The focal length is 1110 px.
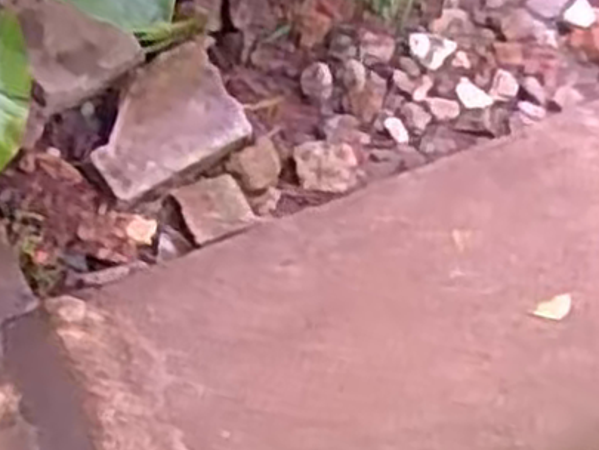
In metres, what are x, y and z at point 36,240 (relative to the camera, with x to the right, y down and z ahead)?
(-0.412, 0.024, 1.716)

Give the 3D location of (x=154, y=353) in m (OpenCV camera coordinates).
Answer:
(-0.217, 0.192, 1.653)

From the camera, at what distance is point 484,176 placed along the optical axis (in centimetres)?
196.6

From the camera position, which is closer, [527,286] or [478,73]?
[527,286]

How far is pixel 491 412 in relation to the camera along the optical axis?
1733 mm

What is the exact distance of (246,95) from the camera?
77.88 inches

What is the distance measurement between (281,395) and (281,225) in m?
0.299

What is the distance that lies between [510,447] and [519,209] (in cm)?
43.4

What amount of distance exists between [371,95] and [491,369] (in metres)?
0.553

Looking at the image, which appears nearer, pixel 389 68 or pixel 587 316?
pixel 587 316

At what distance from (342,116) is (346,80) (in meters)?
0.078

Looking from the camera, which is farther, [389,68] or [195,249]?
[389,68]

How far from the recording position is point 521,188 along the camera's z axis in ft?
6.442

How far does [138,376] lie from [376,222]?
0.494m

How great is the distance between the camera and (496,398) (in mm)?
1744

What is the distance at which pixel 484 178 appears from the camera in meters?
1.965

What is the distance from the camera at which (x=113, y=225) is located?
1.771 metres

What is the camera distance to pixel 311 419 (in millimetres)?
1653

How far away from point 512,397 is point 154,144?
69.0 cm

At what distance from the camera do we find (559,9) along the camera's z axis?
216.9cm

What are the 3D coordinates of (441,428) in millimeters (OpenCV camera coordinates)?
(214, 308, 1698)
